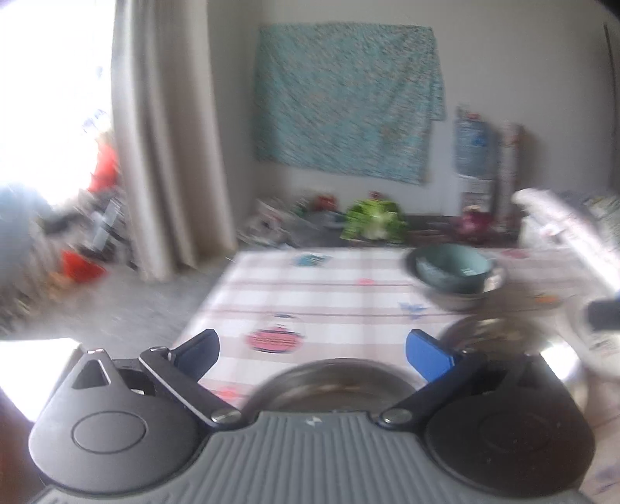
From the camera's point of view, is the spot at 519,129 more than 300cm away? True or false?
False
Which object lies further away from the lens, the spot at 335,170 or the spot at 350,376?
The spot at 335,170
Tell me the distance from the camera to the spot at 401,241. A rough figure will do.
About 72cm
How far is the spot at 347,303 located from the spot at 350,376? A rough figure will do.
About 17cm
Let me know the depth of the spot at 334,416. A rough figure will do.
About 6cm
